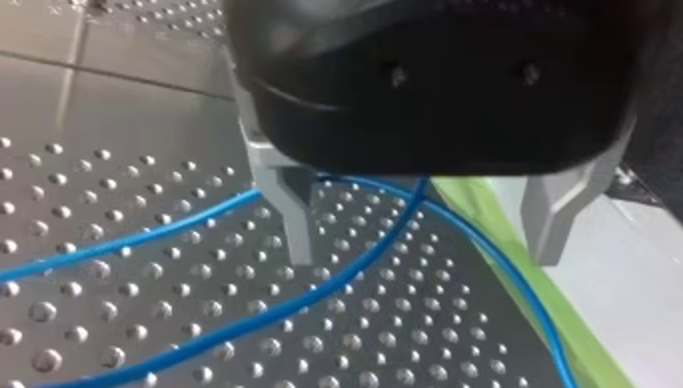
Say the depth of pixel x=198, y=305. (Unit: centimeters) The depth is 24.6 cm.
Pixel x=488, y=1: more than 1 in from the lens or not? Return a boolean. True
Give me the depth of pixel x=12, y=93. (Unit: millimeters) Its depth is about 293 mm.
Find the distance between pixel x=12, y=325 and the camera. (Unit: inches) I'd estimate 8.1 in.
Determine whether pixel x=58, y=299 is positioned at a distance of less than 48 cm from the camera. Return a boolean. True
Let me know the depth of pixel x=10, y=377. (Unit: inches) 7.6 in or so.
